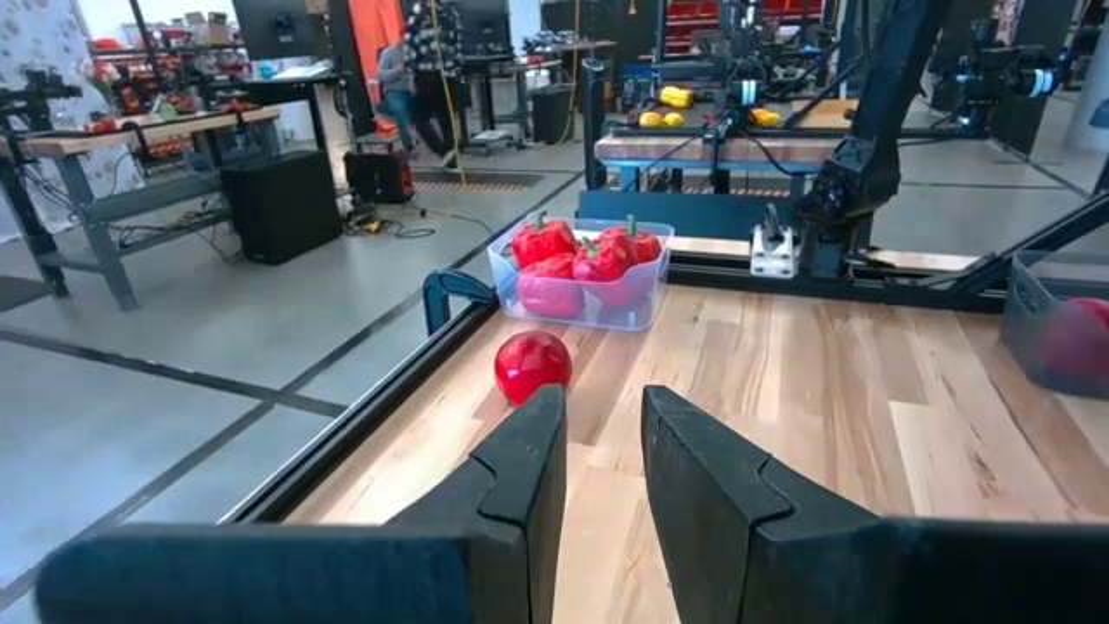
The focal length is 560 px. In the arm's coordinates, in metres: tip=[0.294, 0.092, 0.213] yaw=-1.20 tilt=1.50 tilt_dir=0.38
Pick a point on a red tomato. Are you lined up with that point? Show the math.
Red tomato: at (532, 363)
Going straight down, the gripper lands: below the picture
Offset right in the picture ≈ -0.044 m
Offset up in the picture ≈ 0.323 m
Picture right, in the arm's axes = (cos(yaw), sin(yaw)) = (cos(-1.20), sin(-1.20)) = (0.362, -0.932)
Picture up, in the arm's axes = (-sin(yaw), cos(yaw)) = (0.932, 0.362)
Move = offset right * picture right + offset up * picture up = -0.044 * (0.362, -0.932) + 0.323 * (0.932, 0.362) = (0.285, 0.158) m
Target = tip + move = (0.294, 0.092) + (0.285, 0.158) = (0.579, 0.250) m
Distance to move = sqrt(0.285^2 + 0.158^2) = 0.326 m
Lined up (within 0.02 m)? 0.326 >= 0.02, so no
